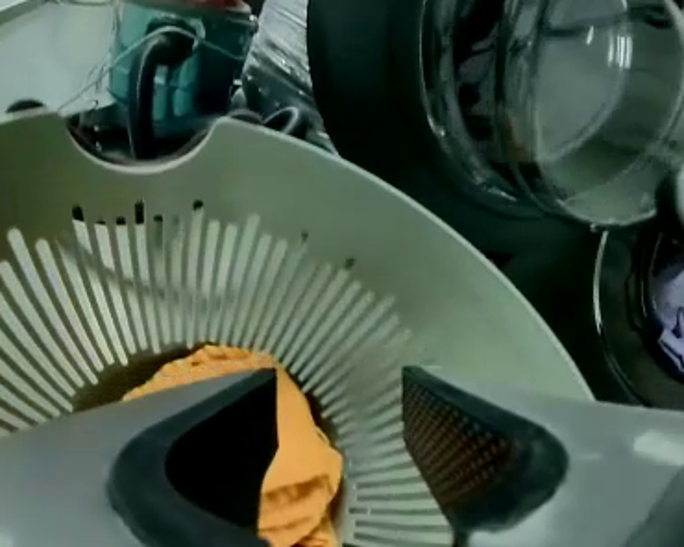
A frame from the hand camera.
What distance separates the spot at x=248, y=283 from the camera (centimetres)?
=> 23.5 centimetres.
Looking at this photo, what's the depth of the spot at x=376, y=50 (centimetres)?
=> It's about 17.7 centimetres away.
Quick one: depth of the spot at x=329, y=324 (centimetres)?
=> That's 24.0 centimetres.
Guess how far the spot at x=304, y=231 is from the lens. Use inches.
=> It's 7.8 inches away.
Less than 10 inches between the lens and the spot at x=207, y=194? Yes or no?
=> yes
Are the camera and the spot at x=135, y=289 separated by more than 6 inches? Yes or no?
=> yes
